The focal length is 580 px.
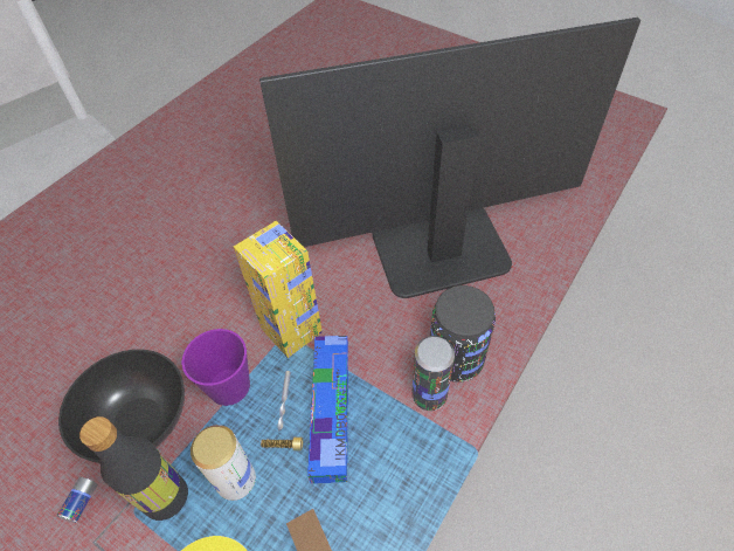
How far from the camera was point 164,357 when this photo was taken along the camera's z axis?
0.855 metres

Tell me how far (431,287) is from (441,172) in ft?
0.725

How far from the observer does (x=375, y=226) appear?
0.930 meters

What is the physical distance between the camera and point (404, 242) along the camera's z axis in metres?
1.033

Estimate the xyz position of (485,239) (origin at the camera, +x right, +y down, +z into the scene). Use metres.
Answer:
(0.214, -0.066, 1.031)

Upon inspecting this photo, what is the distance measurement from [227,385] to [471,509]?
95.1cm

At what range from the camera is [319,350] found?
0.883 m

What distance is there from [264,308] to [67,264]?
1.408 feet

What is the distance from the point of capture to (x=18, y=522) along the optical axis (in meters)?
0.792

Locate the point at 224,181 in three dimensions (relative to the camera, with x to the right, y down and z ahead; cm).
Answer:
(-27.7, -18.4, 115.1)

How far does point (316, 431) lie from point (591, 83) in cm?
62.4

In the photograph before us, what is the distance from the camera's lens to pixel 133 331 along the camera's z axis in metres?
0.956

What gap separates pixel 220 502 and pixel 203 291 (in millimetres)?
350

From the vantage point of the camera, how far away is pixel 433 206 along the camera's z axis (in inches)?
35.83

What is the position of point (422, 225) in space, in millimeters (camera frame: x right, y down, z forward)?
(102, -93, 1056)

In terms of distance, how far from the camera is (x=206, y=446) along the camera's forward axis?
701 mm

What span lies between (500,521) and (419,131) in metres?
1.109

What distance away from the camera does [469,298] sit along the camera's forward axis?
2.628 ft
